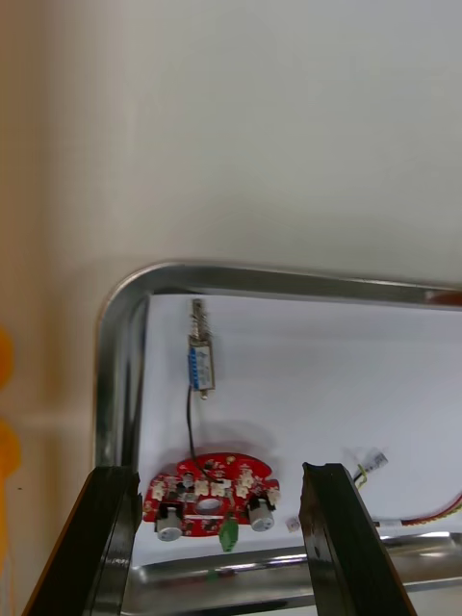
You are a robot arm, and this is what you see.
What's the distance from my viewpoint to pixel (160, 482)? 23.9 centimeters
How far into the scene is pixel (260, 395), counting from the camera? 24.7 centimeters
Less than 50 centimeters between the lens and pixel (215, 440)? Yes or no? Yes
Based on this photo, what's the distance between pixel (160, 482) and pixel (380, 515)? 19.8 centimeters
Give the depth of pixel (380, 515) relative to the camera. 31.2 centimeters
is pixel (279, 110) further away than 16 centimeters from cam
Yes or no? Yes
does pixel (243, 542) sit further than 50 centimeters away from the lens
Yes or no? No
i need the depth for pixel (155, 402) 23.2 centimeters
